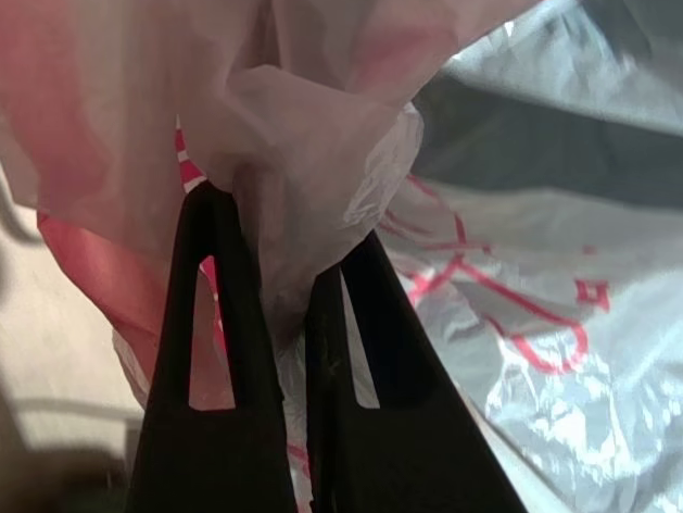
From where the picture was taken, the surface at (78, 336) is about 45.3 centimetres away.
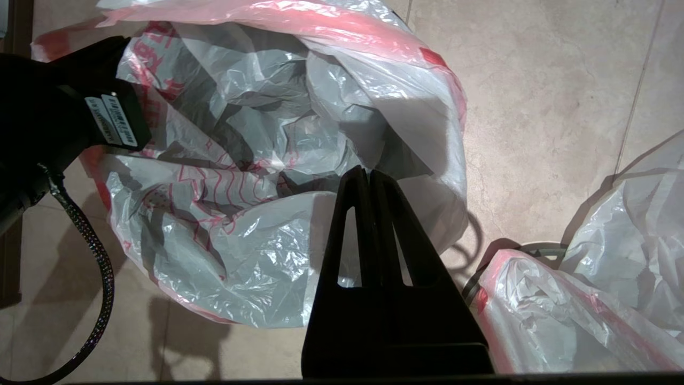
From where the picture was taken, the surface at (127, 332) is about 60.7 centimetres away.
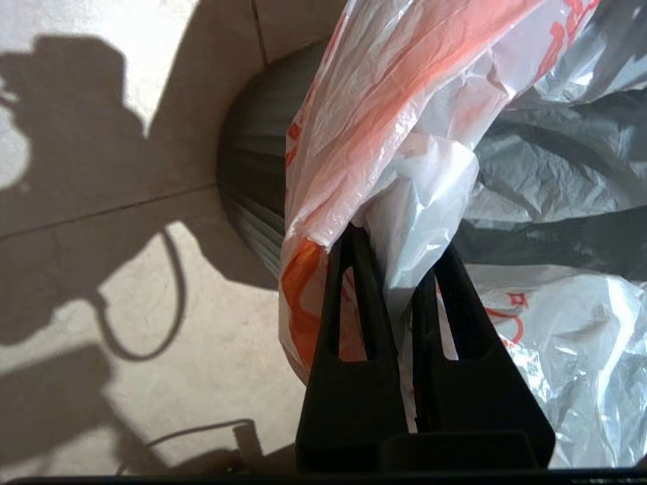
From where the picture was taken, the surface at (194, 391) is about 48.0 centimetres away.
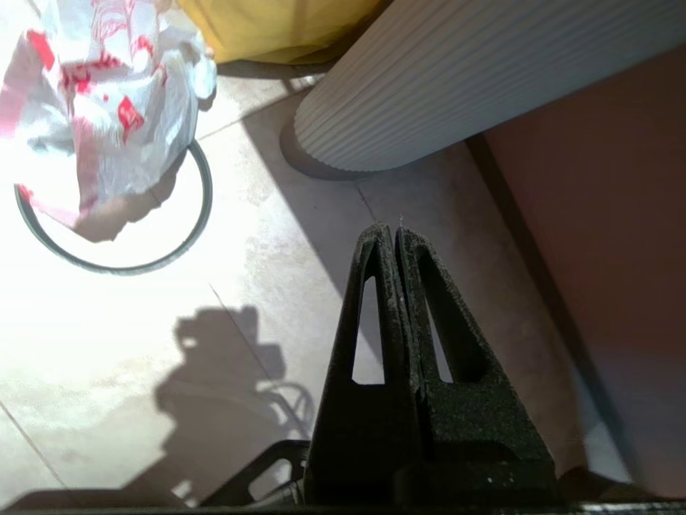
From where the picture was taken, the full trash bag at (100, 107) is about 37.3 centimetres away.
